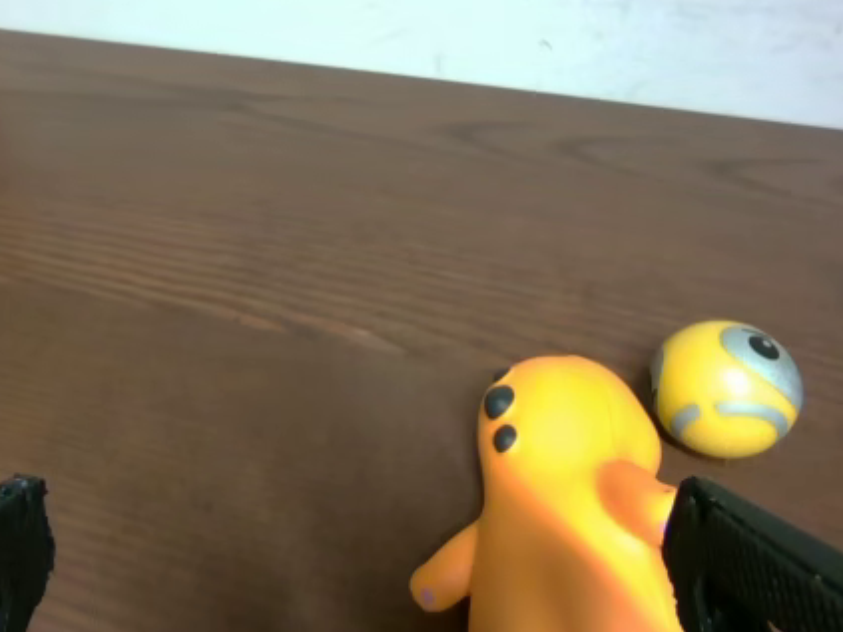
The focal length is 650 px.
> After trading the spots of the orange toy and the yellow ball, which way would the orange toy have moved in the picture, right or left?
right
> Which way, right or left in the camera view, would the yellow ball need to slide to close the horizontal gap with the orange toy?
left
> If objects in the photo were listed from top to bottom, which of the yellow ball or the orange toy would come later?
the orange toy
